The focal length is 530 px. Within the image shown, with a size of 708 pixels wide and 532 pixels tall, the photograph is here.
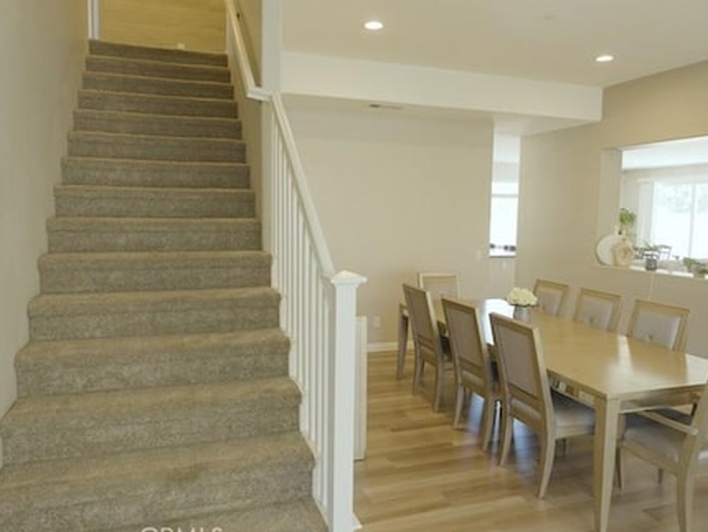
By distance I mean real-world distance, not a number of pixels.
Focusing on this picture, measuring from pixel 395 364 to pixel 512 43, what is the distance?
3.11 metres

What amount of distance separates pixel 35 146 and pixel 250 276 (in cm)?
121

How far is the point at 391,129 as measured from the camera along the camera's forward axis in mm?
5644

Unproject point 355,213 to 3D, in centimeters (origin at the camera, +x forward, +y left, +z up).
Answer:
(559, -2, 56)

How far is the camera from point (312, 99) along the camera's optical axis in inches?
190

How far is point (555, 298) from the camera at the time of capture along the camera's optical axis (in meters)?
4.55

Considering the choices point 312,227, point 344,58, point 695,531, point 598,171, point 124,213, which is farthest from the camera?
point 598,171

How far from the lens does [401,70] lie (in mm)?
4865

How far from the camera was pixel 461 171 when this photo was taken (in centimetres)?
595

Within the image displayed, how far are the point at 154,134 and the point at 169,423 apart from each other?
87.1 inches

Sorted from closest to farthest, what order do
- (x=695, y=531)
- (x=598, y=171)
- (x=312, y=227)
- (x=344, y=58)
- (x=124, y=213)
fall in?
(x=312, y=227) → (x=695, y=531) → (x=124, y=213) → (x=344, y=58) → (x=598, y=171)

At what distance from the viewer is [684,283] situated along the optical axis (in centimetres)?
484

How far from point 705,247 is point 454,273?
6842 millimetres

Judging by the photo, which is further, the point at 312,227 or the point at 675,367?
the point at 675,367

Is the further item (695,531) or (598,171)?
(598,171)

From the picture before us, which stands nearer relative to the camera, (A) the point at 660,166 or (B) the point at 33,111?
(B) the point at 33,111

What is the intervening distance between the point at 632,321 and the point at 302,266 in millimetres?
2588

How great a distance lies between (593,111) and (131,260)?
4.98 metres

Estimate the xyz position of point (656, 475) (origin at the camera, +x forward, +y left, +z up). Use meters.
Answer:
(3.08, -1.76, -1.22)

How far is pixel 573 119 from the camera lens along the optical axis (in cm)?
558

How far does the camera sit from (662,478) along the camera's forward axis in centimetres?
303

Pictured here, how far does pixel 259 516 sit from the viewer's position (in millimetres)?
2074

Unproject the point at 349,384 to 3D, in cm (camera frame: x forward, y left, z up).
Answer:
(197, 2, -44)
